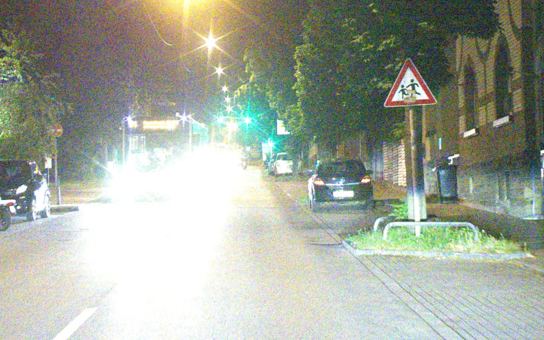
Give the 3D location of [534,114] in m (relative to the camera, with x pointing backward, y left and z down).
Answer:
(-29.24, -5.53, -1.16)

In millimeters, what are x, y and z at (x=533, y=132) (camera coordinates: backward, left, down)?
(-29244, -5518, -779)

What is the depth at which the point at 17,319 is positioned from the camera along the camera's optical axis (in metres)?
13.5

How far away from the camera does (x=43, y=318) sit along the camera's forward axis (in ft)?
44.7

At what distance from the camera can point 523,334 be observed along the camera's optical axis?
11787mm

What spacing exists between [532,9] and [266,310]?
1681cm

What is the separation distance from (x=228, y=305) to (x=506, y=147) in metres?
19.1

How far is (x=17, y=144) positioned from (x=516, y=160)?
79.0 ft

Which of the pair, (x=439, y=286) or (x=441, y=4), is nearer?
(x=439, y=286)

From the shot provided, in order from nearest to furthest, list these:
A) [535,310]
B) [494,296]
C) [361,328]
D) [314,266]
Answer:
[361,328] < [535,310] < [494,296] < [314,266]

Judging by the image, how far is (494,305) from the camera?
46.2ft

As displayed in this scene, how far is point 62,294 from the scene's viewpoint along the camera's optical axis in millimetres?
16014

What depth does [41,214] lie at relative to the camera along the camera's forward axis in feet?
113

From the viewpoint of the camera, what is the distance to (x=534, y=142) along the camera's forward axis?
95.6 feet

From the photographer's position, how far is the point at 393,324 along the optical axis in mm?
12698

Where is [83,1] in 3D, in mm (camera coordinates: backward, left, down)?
(-68895, 9368, -8343)

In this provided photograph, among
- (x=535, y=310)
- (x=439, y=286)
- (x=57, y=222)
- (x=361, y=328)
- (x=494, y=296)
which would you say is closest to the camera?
(x=361, y=328)

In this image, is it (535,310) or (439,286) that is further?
(439,286)

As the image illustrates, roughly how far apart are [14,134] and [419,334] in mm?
39174

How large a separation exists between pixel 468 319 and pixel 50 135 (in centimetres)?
3806

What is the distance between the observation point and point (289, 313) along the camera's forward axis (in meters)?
13.7

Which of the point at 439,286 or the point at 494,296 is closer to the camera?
the point at 494,296

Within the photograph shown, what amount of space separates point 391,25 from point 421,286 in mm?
7247
